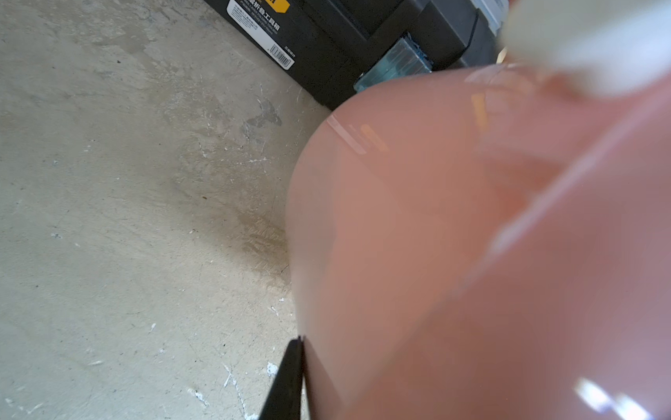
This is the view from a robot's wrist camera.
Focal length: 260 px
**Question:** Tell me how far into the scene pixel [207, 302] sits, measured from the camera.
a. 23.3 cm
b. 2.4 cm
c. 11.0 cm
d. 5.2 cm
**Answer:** a

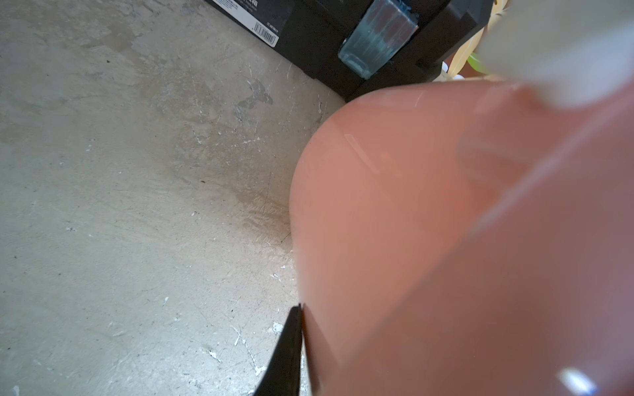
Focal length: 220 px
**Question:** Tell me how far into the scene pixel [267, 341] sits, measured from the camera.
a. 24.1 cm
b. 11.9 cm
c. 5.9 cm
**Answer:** a

